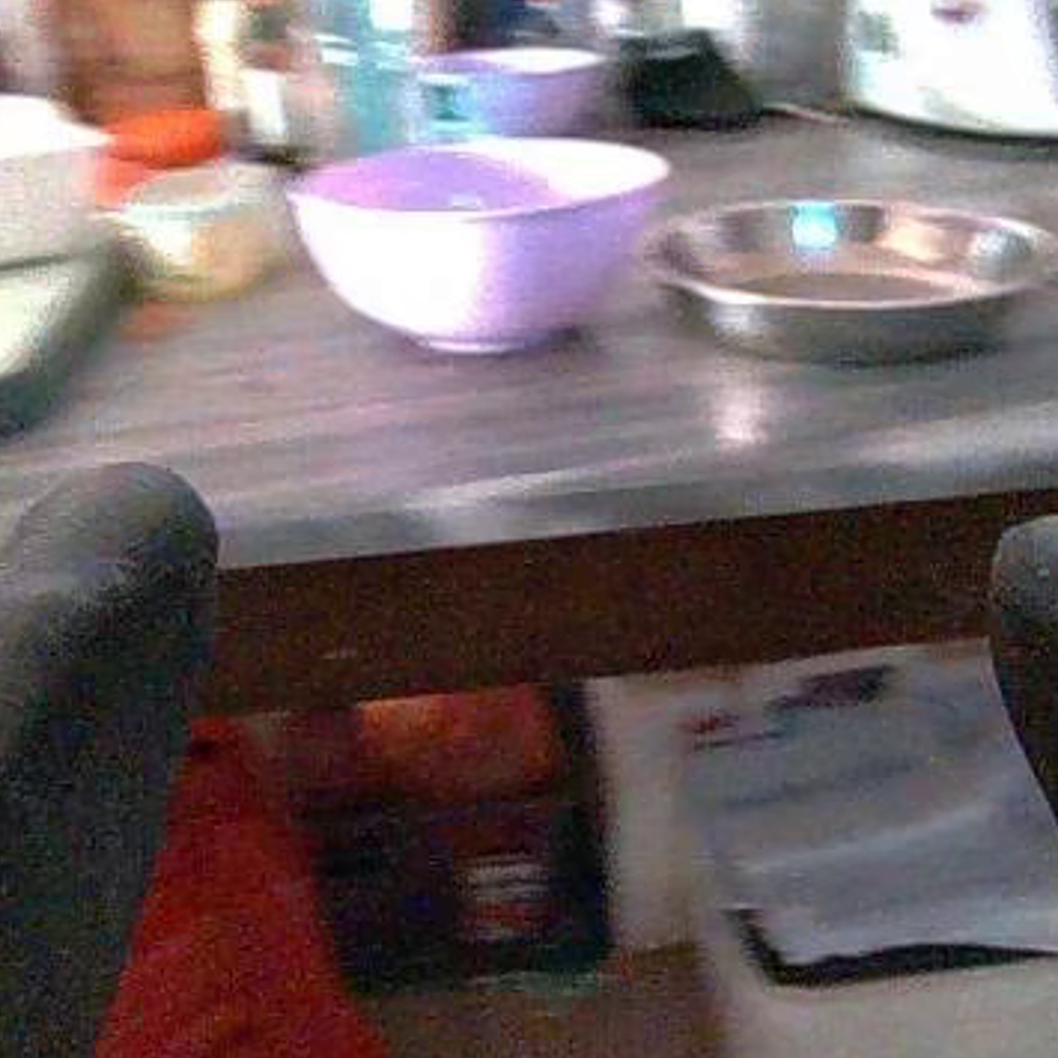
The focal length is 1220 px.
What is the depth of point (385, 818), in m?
1.00
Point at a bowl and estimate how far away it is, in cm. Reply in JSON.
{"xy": [481, 245], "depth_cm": 41.0}
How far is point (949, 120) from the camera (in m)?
0.75
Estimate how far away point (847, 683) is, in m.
0.99
